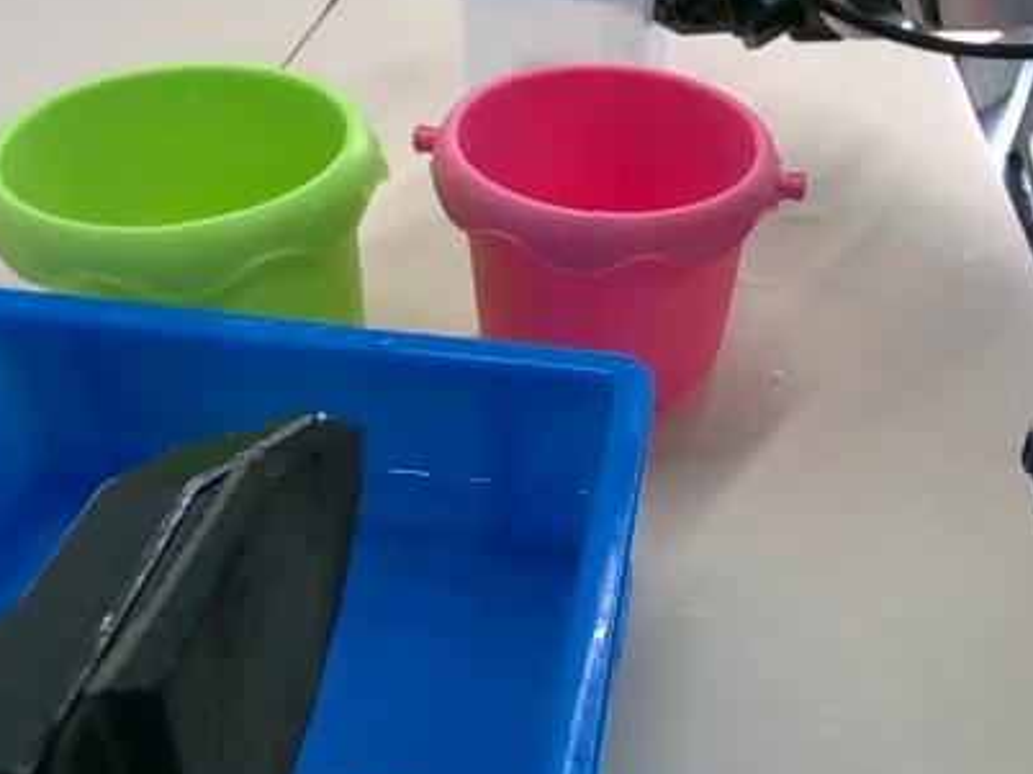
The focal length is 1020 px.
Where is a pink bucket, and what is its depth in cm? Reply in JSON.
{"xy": [605, 186], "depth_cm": 40.3}
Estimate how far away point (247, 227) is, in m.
0.30
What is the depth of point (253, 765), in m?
0.07
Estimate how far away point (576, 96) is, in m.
0.39
